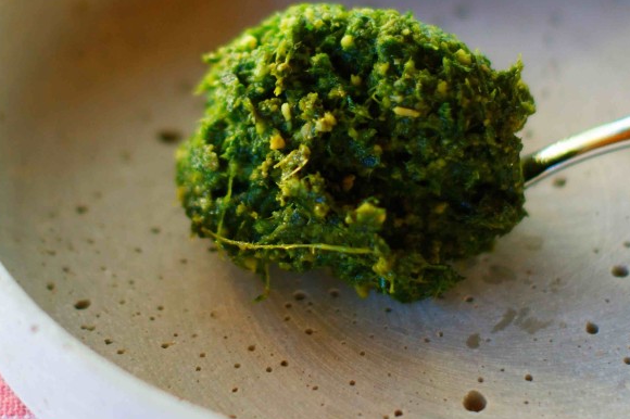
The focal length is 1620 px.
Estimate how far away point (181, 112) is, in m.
0.25
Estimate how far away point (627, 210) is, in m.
0.23
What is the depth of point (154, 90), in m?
0.25
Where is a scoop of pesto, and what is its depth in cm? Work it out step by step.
Position in the image: (356, 149)
Edges: (188, 142), (519, 160)
Size in pixels = sqrt((519 - 188)**2 + (160 - 142)**2) = 331 px
True size ~ 4.2 cm
Distance from the camera = focal length * true size / size in pixels = 1620 * 4.2 / 331 = 20.6 cm
